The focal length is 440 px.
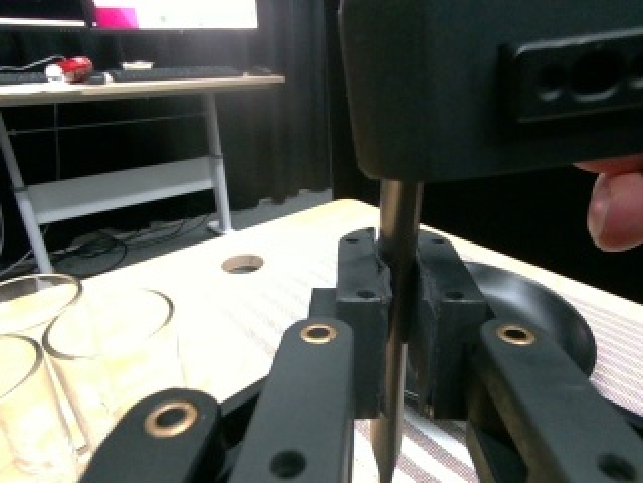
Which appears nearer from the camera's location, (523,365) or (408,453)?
(523,365)

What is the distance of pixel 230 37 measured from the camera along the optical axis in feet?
6.839

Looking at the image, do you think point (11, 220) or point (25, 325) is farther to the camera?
point (11, 220)

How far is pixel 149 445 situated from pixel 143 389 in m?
0.187

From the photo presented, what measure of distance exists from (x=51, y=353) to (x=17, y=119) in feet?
5.935

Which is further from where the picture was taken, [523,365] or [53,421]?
[53,421]

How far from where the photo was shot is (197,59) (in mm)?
2018

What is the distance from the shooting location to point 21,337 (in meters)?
0.225

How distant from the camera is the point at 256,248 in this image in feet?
1.832

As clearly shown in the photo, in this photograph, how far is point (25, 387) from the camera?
0.646 feet

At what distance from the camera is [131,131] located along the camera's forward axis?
192.0 centimetres

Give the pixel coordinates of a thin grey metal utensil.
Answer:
[398,230]

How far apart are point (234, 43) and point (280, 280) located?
6.352ft

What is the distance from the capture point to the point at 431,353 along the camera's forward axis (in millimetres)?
95

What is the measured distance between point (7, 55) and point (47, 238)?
73.1 centimetres

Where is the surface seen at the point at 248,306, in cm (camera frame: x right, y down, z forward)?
(-7.2, 6.5, 44.0)

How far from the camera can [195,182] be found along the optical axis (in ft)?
6.502

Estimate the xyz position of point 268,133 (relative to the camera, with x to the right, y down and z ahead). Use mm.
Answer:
(-284, -584, 2397)
